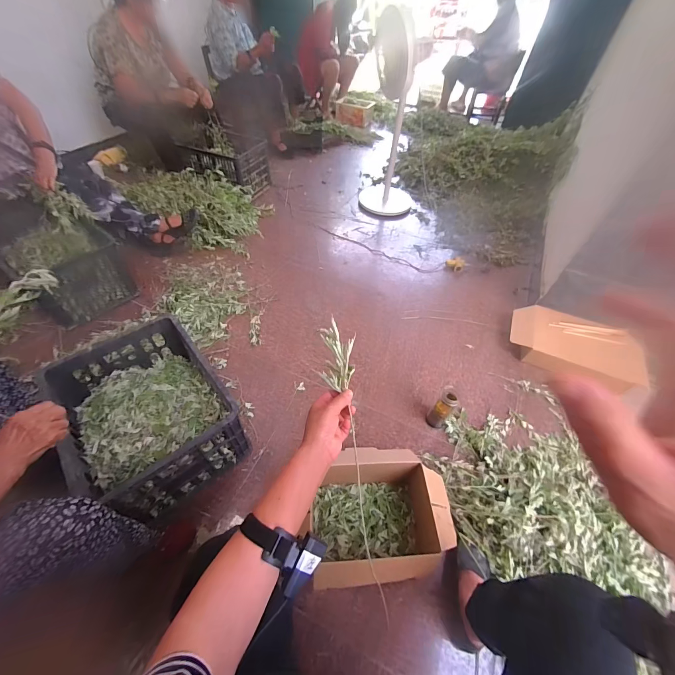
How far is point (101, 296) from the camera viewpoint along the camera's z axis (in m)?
1.208

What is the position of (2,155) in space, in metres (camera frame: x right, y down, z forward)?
(-1.207, -0.654, 1.131)

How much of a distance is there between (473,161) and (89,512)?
2.460 metres

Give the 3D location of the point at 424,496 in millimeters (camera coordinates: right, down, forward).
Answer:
(212, 387, 764)

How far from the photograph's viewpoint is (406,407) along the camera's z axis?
108.8 centimetres

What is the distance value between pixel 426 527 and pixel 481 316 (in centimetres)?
95.6

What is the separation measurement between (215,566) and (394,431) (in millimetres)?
748

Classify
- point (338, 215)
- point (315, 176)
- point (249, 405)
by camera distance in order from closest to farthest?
point (249, 405)
point (338, 215)
point (315, 176)

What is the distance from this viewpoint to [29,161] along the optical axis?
3.845 feet

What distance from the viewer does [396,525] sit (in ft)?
2.699

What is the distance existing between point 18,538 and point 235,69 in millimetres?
2584

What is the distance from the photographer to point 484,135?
2212mm

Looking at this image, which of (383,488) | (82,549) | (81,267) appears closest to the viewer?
(82,549)

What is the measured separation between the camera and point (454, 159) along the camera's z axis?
2078 mm

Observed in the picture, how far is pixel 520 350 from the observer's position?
1.264 metres

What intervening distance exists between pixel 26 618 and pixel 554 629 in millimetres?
792

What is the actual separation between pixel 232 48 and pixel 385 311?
1.980m

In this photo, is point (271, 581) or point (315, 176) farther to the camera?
point (315, 176)

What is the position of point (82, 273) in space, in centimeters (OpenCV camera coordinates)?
(-93.5, -23.3, 115.1)

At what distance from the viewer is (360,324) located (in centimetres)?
129.5

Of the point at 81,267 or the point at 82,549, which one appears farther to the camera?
the point at 81,267

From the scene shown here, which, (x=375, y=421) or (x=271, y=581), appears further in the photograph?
(x=375, y=421)

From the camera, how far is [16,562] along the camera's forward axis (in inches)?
16.70
